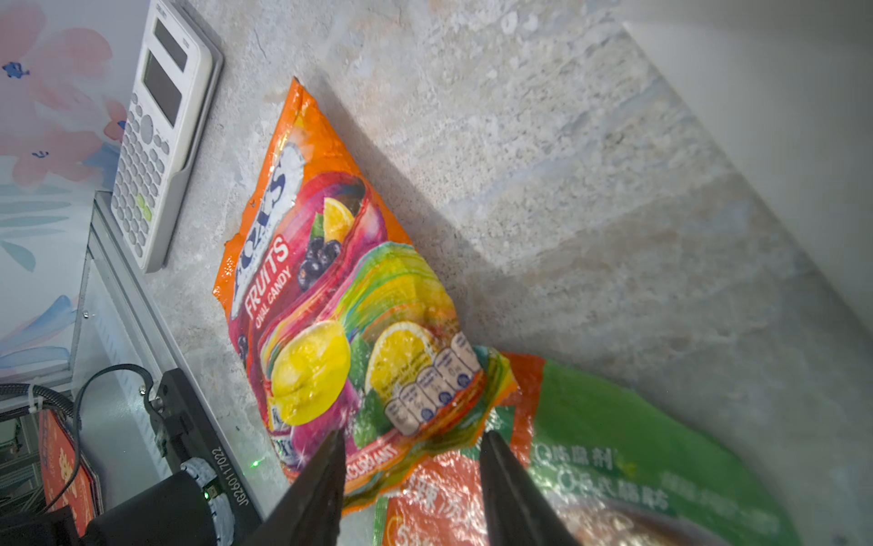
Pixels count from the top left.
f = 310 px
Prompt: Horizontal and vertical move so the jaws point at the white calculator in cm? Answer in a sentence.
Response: 14.9 cm to the left and 11.4 cm up should do it.

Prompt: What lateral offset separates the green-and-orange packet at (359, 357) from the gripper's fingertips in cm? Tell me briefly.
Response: From here, 2.1 cm to the left.

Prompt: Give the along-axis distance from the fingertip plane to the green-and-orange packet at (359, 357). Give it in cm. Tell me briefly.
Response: About 2.1 cm.

